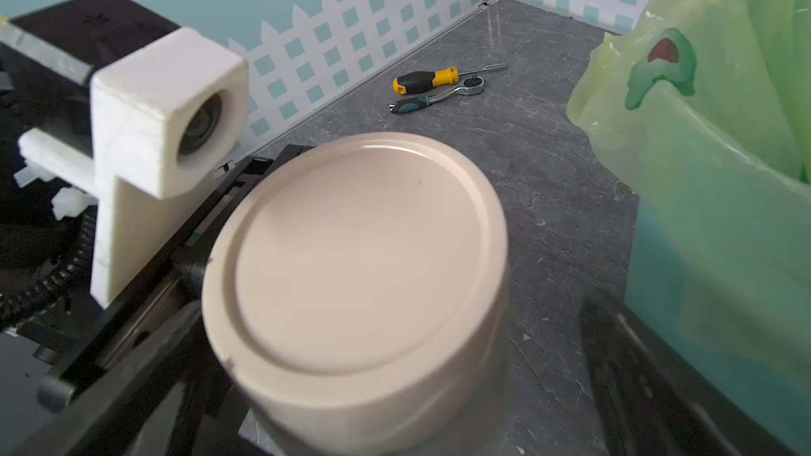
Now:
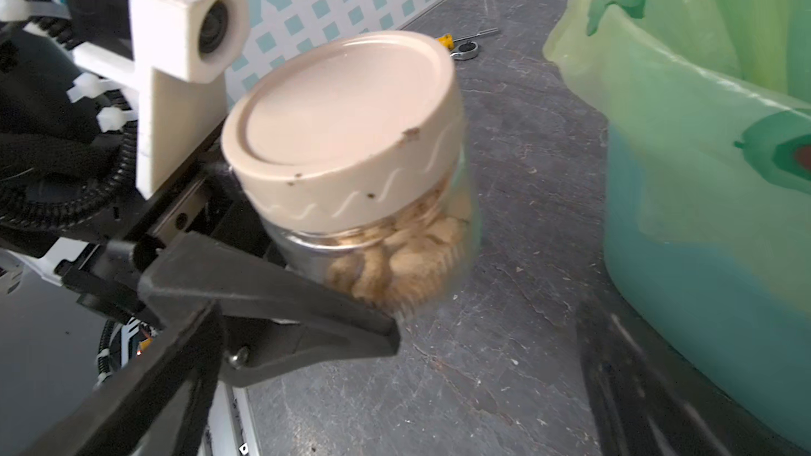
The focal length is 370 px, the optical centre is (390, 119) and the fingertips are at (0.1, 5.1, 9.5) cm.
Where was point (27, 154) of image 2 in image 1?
out of view
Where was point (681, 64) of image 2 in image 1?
[758, 168]
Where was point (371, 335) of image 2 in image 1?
out of view
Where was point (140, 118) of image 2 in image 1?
[99, 224]
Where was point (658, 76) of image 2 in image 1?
[720, 173]
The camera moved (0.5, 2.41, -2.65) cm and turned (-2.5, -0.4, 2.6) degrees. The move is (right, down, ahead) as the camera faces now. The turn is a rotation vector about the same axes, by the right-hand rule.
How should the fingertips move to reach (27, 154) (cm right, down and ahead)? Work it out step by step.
Match in image 1: out of view, so can't triangulate
Depth by eye: about 13.8 cm
Right of the camera = (x - centre x) * depth / focal length = (27 - 390) * 13.8 / 370 = -13.5 cm
Down from the camera = (y - centre y) * depth / focal length = (154 - 119) * 13.8 / 370 = 1.3 cm
From the fingertips = (right, down, depth) - fingertips = (-13.5, 1.3, 13.8) - (0.1, 5.1, 9.5) = (-13.6, -3.8, 4.3) cm
Would closing now pinch that exact spot? no
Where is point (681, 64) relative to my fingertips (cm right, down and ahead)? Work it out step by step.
Match in image 1: (758, 168)
Lens distortion: small
Corrected for the turn = (758, 168) rotated by (2.5, 0.4, -2.6) degrees = (763, 135)
Shift in x = 763 - 681 = 82 px
Pixels from centre = 763 - 390 = 373 px
Depth = (focal length * move right - pixels from centre * move ahead) / shift = (370 * 0.5 - 373 * (-2.65)) / 82 = (185 - (-988.45)) / 82 = 1173.45 / 82 = 14.3 cm
Right of the camera = (x - centre x) * depth / focal length = (681 - 390) * 14.3 / 370 = 11.2 cm
Down from the camera = (y - centre y) * depth / focal length = (64 - 119) * 14.3 / 370 = -2.1 cm
From the fingertips = (right, down, depth) - fingertips = (11.2, -2.1, 14.3) - (0.1, 5.1, 9.5) = (11.1, -7.2, 4.8) cm
Would closing now pinch that exact spot? no
